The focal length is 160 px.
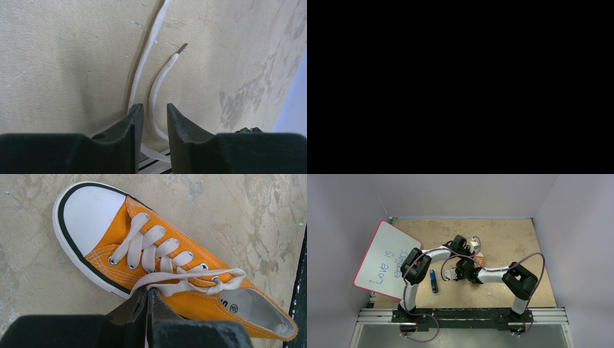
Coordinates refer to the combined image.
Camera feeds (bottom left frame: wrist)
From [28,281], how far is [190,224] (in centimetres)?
18.5

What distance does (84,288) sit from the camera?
0.156 metres

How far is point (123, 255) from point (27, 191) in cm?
10.9

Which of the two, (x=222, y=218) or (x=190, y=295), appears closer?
(x=190, y=295)

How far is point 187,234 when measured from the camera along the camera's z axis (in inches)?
7.87

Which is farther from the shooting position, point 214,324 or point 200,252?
point 200,252

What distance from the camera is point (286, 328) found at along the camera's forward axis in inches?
6.03

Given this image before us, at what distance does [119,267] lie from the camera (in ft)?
0.437

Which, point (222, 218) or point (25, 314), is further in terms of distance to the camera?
point (222, 218)

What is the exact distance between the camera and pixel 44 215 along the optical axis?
0.145 m

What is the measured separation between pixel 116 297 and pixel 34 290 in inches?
2.94

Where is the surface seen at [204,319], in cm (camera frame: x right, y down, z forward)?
(4.7, 5.6, 15.2)

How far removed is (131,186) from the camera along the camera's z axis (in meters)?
0.175

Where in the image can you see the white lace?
[188, 276]

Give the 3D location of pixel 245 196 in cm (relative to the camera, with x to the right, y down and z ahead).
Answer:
(13.9, -10.2, 23.8)

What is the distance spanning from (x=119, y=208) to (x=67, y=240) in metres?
0.047

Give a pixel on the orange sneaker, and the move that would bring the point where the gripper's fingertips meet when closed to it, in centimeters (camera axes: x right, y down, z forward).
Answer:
[119, 233], offset (-2.2, -4.8, -2.2)

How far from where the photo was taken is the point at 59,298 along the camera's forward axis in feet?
0.486

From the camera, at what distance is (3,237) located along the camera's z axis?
13.4cm
